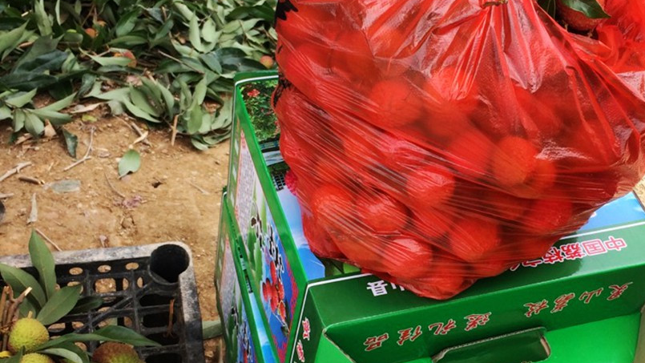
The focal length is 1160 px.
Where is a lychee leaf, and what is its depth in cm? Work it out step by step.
Location: (120, 336)
Edge pixels: (86, 332), (159, 344)
Span in pixels = sqrt((159 - 86)^2 + (344 - 332)^2) = 74 px
Physical span ≈ 7.4 cm
Distance from the camera = focal length * physical span / span in pixels = 1160 * 7.4 / 74 = 116.0 cm
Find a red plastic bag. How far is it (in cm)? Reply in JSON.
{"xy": [457, 77], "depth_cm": 90.2}
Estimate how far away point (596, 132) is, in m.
0.93
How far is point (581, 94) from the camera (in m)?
0.93
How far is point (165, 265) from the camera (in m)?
1.29
